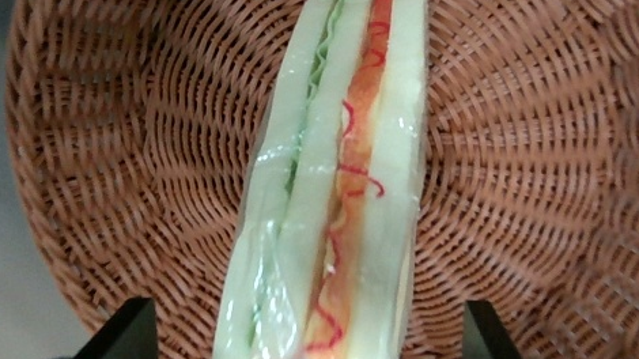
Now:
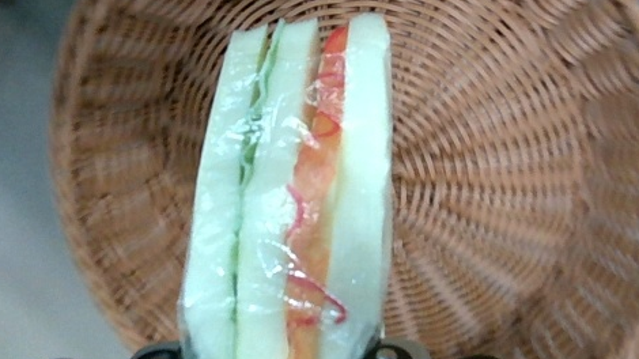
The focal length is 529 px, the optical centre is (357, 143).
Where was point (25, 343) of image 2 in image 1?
out of view
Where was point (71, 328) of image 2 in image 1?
[47, 324]
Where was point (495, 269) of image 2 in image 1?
[508, 256]
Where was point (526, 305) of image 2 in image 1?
[543, 295]
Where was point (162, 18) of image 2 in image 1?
out of view
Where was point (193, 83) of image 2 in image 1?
[171, 53]
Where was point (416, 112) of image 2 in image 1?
hidden
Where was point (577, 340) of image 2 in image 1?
[604, 337]
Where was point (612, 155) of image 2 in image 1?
out of view
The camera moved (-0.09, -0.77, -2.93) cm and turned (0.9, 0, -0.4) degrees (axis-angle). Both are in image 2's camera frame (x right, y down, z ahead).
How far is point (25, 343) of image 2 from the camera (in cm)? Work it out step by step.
Same point in image 1: out of view, so can't triangulate
Estimated depth: about 36.4 cm
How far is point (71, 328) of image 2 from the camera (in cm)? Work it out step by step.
Same point in image 1: (47, 324)
Lens distortion: small
With the camera's turn undone = (47, 324) rotated by (-0.9, 0, 0.4) degrees = (44, 331)
Disparity in x = 44 - 71 = -27 px
Pixels from centre = 44 - 357 = -313 px
Depth = (focal length * move right - pixels from centre * move ahead) / disparity = (529 * (-0.09) - (-313) * (-2.93)) / (-27) = (-47.61 - 917.09) / (-27) = -964.7 / (-27) = 35.7 cm
